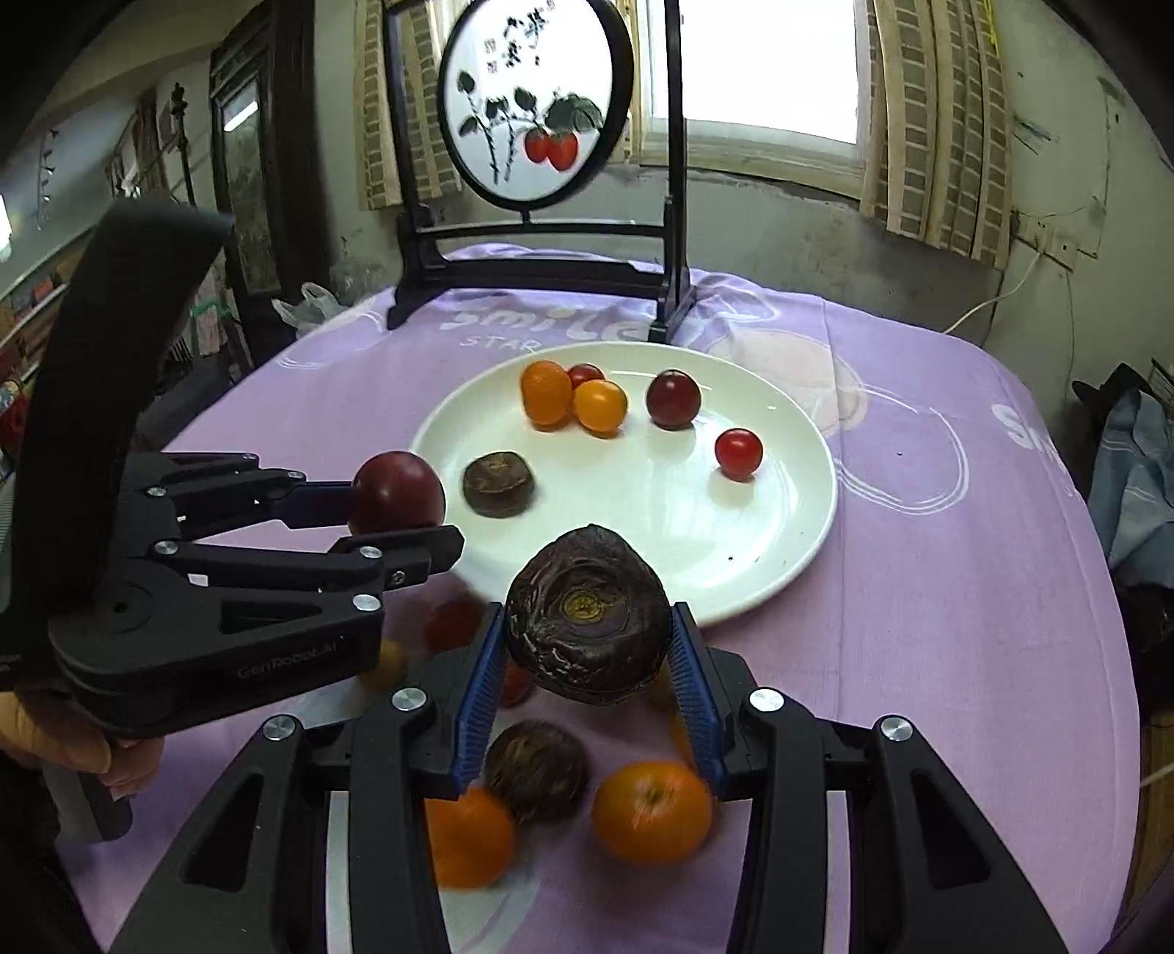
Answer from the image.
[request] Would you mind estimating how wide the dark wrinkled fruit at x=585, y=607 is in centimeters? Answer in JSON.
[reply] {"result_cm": 4.5}
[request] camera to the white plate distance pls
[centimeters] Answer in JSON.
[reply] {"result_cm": 23.5}
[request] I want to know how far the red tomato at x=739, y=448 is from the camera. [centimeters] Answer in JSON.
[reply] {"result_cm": 25.8}
